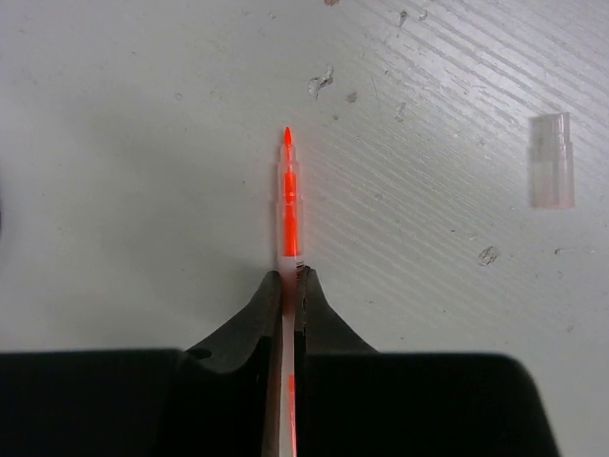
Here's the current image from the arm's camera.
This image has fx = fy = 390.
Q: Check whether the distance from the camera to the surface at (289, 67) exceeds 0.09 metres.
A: Yes.
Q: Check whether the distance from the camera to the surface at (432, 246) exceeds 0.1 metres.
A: Yes.
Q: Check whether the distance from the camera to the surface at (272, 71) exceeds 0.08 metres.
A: Yes.
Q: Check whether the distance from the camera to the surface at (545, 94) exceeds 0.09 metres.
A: Yes.
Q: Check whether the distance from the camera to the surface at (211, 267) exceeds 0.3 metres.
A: No.
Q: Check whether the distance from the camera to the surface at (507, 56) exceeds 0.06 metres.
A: Yes.
